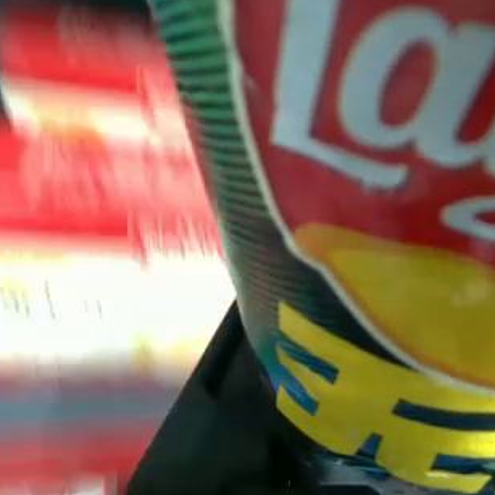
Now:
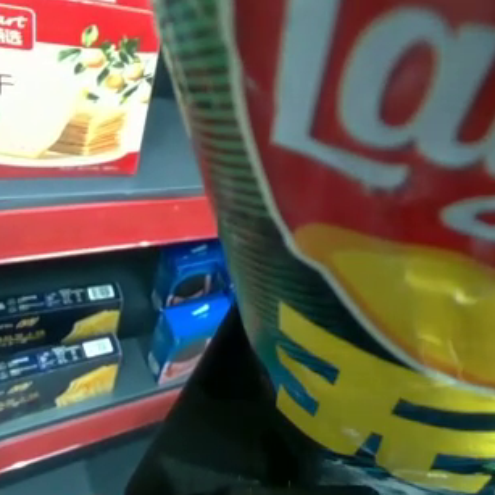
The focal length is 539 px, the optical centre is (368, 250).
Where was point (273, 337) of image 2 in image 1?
on the gripper
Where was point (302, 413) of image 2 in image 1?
on the gripper
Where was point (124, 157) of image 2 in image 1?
hidden
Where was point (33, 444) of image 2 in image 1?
out of view
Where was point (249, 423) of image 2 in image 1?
on the gripper
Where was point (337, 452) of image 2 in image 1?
on the gripper
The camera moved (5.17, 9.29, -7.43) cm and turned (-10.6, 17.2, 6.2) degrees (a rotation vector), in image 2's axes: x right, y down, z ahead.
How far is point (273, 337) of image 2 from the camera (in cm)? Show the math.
In image 1: it moves with the camera, so can't triangulate
Estimated depth ≈ 6.5 cm
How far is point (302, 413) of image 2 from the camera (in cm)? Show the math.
In image 1: it moves with the camera, so can't triangulate
Estimated depth ≈ 7.2 cm
